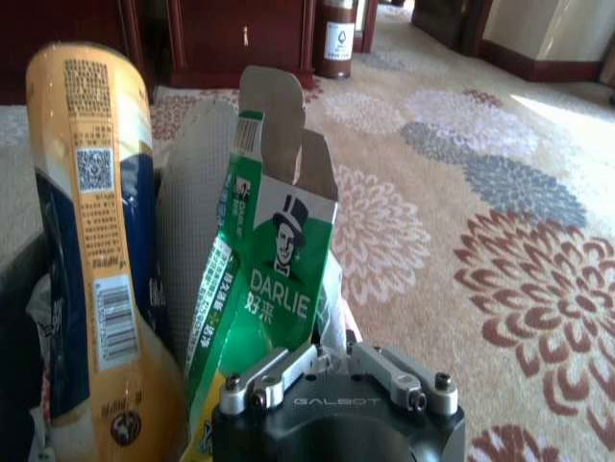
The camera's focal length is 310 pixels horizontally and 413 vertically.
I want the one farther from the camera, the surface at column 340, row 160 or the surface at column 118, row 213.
The surface at column 340, row 160
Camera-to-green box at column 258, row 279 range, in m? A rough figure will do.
Roughly 0.16 m
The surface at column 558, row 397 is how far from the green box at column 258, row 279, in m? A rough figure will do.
Roughly 0.62 m
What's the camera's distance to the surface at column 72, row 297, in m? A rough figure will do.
Roughly 0.15 m
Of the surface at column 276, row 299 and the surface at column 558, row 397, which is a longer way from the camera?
The surface at column 558, row 397
